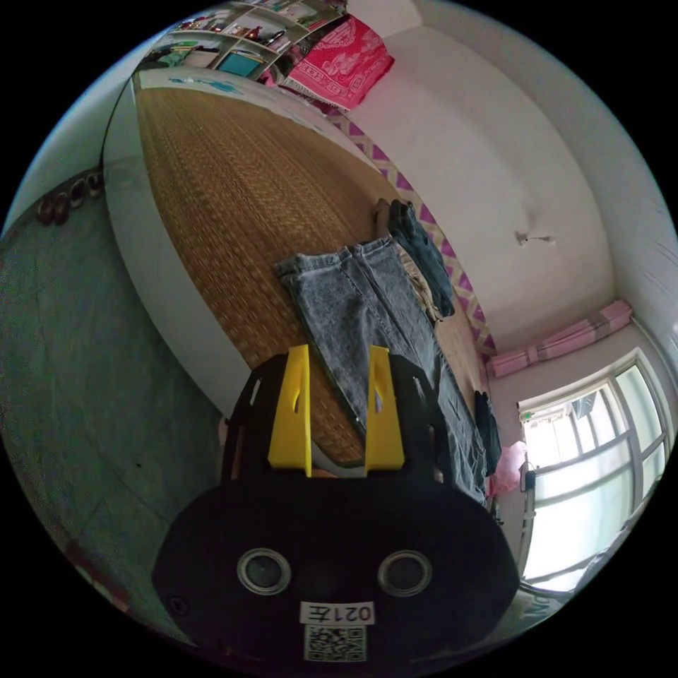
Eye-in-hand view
the spot at pixel (438, 214) depth value - 181 cm
the spot at pixel (396, 349) depth estimate - 38 cm
larger camera distance the spot at pixel (359, 168) or the spot at pixel (513, 371) - The spot at pixel (513, 371)
the spot at pixel (438, 214) to the spot at pixel (286, 227) dist - 232 cm
